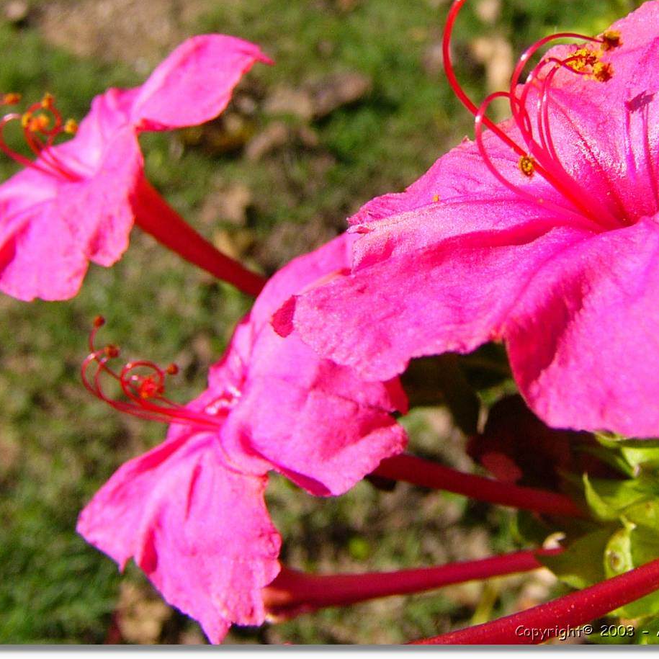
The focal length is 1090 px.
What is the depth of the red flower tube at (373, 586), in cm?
13.0
